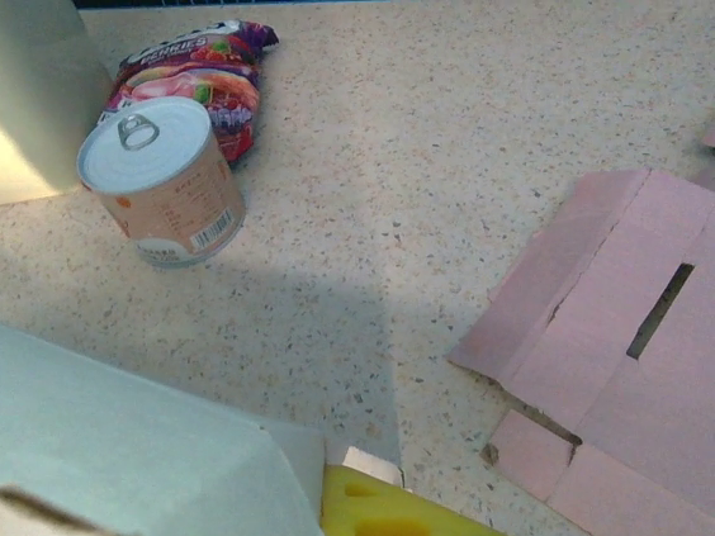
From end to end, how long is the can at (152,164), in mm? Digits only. 96
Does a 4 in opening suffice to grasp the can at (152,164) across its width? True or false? true
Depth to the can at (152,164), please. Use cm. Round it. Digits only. 25
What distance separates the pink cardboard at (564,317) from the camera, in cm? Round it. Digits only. 21
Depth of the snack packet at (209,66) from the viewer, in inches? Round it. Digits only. 13
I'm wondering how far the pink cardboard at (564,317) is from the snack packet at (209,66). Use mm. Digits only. 281
